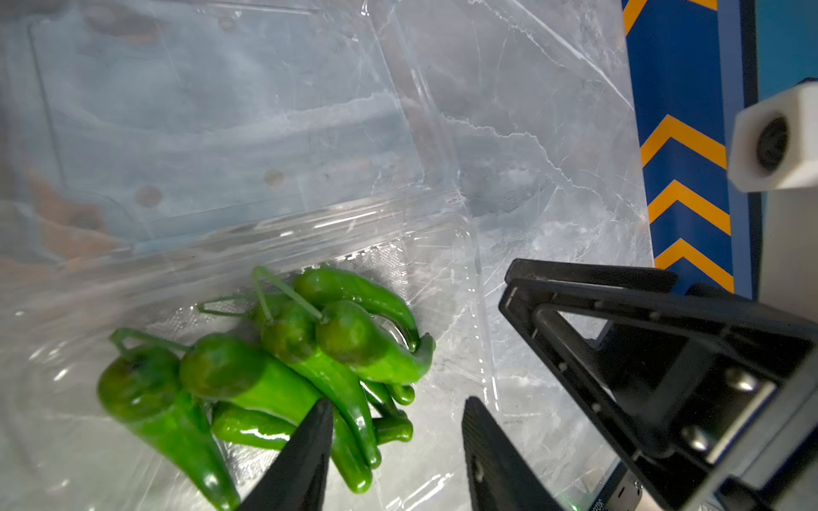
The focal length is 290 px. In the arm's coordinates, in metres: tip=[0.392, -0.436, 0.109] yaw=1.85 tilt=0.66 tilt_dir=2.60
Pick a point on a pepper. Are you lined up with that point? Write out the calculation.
Pepper: pixel (325, 286)
Spot straight below the gripper: (359, 369)
Offset right in the image ≈ -0.008 m
Offset up in the image ≈ 0.033 m
Image right, in the arm's axes = (cos(yaw), sin(yaw)) = (cos(1.85), sin(1.85)) = (-0.276, 0.961)
Image up, in the arm's axes = (-sin(yaw), cos(yaw)) = (-0.961, -0.276)
Move = offset right × image right + offset up × image up = -0.008 × (-0.276, 0.961) + 0.033 × (-0.961, -0.276) = (-0.030, -0.017) m
Goal = tip + move = (0.392, -0.436) + (-0.030, -0.017) = (0.362, -0.453) m
Length of the move = √((-0.030)² + (-0.017)²) = 0.034 m
Lined up (within 0.02 m)? 0.034 ≥ 0.02, so no
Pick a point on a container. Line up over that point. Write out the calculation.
Container: pixel (220, 137)
Spot straight below the gripper: (359, 369)
Offset right in the image ≈ -0.052 m
Offset up in the image ≈ 0.101 m
Image right, in the arm's axes = (cos(yaw), sin(yaw)) = (cos(1.85), sin(1.85)) = (-0.276, 0.961)
Image up, in the arm's axes = (-sin(yaw), cos(yaw)) = (-0.961, -0.276)
Move = offset right × image right + offset up × image up = -0.052 × (-0.276, 0.961) + 0.101 × (-0.961, -0.276) = (-0.083, -0.078) m
Goal = tip + move = (0.392, -0.436) + (-0.083, -0.078) = (0.309, -0.514) m
Length of the move = √((-0.083)² + (-0.078)²) = 0.114 m
Lined up before the move (within 0.02 m)? 0.114 ≥ 0.02, so no
